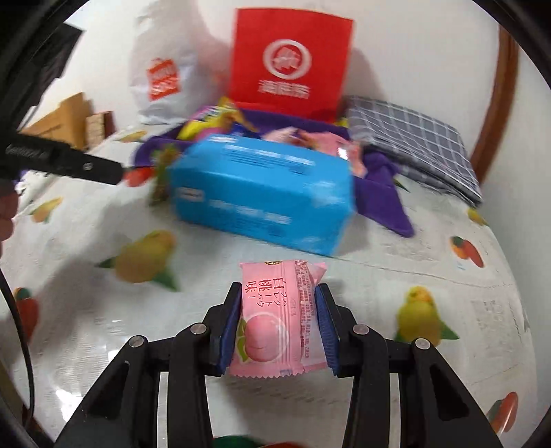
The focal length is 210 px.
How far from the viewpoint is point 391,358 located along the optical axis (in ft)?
0.205

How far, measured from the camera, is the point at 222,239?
0.603 feet

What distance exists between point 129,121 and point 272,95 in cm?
58.5

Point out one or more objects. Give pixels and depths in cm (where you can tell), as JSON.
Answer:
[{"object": "blue box", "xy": [262, 196], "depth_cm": 15.8}, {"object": "purple cloth", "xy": [382, 200], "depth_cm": 21.7}, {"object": "pink snack packet", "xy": [276, 321], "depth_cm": 9.5}, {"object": "fruit-print table", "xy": [103, 310]}]

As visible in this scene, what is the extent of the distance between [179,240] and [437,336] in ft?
0.812

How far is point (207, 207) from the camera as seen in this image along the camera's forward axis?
17.6cm

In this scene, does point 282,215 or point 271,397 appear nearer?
point 271,397

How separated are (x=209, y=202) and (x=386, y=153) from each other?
0.294 metres

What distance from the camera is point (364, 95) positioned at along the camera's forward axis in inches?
16.28

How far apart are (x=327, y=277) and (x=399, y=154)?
265 mm

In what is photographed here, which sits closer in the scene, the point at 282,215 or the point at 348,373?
the point at 348,373

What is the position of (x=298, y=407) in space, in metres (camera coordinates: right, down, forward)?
(0.011, 0.105, 0.097)

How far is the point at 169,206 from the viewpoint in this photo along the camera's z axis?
20.6cm

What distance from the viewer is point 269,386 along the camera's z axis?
10.5 centimetres

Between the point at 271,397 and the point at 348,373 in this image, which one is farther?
the point at 271,397

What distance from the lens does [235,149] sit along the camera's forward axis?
181 mm

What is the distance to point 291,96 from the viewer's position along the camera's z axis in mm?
354

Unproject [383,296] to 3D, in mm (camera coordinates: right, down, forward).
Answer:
(88, 52, 161)
